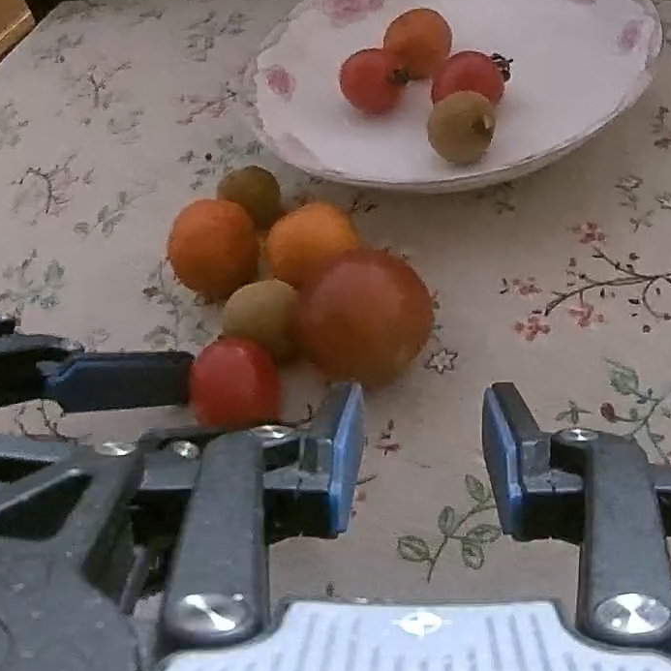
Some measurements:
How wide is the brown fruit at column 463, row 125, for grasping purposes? My estimate is 2.6 cm.
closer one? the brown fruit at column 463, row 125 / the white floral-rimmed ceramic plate The brown fruit, by the look of it.
